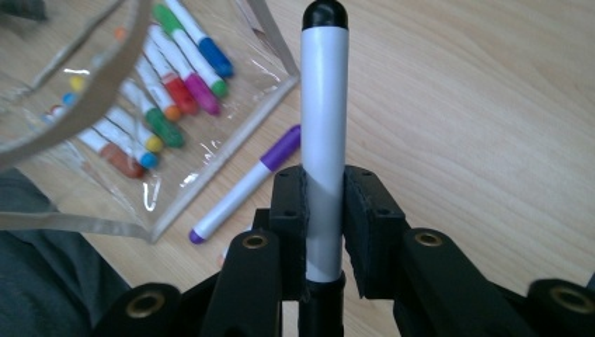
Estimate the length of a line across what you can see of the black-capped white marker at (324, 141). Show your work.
True size ≈ 1.4 cm
Opposite edges: (302, 141), (344, 141)
Apparent size = 344 − 302 = 42 px
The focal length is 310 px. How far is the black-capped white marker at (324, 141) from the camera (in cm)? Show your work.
Distance = focal length × true size / apparent size = 310 × 1.4 / 42 = 10.3 cm
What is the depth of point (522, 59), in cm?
25.3
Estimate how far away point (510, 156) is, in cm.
23.6
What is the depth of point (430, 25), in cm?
27.6
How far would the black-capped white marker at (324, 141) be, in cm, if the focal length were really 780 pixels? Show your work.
Distance = focal length × true size / apparent size = 780 × 1.4 / 42 = 26.0 cm
